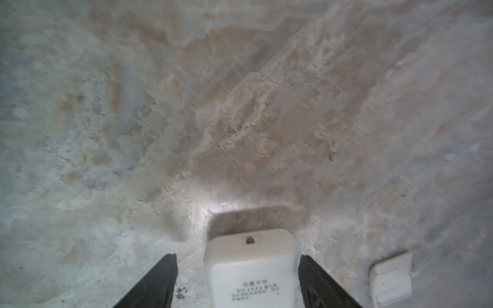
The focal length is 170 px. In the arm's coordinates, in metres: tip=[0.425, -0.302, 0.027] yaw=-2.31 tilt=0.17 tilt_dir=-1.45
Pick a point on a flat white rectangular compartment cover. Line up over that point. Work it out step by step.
Flat white rectangular compartment cover: at (392, 277)
Going straight down, the gripper lands at: (236, 263)
Offset right in the picture ≈ 0.125 m
Offset up in the picture ≈ -0.044 m
Picture right, in the arm's axes = (cos(yaw), sin(yaw)) = (cos(-2.31), sin(-2.31)) = (-0.674, -0.739)
Picture up, in the arm's axes = (-sin(yaw), cos(yaw)) = (0.739, -0.674)
Move = offset right * picture right + offset up * picture up = 0.125 * (-0.674, -0.739) + (-0.044) * (0.739, -0.674) = (-0.117, -0.063) m
Goal = tip + move = (0.425, -0.302) + (-0.117, -0.063) = (0.308, -0.365) m
Length of the move = sqrt((-0.117)^2 + (-0.063)^2) = 0.133 m
Already lined up (within 0.02 m)? 0.133 >= 0.02, so no
